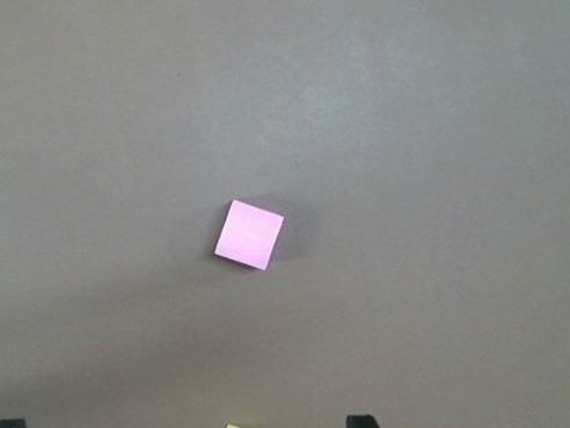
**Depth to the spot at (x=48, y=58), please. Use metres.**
Roughly 0.616 m.

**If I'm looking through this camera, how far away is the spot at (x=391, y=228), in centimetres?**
Roughly 66.3 cm.

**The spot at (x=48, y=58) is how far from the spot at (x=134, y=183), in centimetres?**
Roughly 18.0 cm.

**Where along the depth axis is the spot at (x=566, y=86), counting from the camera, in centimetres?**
Roughly 66.7 cm.

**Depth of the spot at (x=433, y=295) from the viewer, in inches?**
Roughly 26.5 in.

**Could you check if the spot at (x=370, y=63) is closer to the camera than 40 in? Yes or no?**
Yes.

